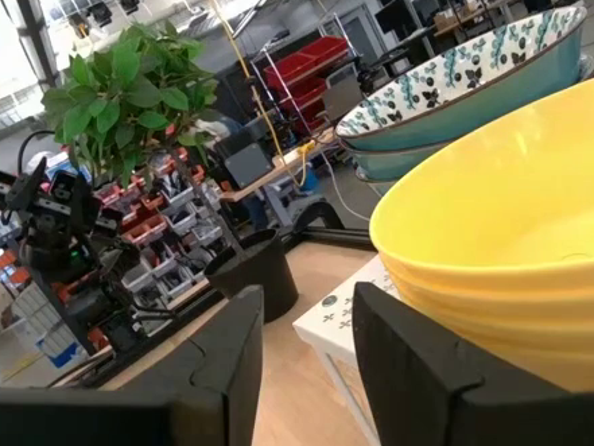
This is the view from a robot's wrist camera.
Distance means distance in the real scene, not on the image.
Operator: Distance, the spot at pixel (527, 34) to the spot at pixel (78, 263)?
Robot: 64.1 centimetres
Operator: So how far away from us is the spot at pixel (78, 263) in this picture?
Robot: 65.1 centimetres
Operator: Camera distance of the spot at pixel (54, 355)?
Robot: 274.2 centimetres
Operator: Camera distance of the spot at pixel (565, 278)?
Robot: 7.2 centimetres
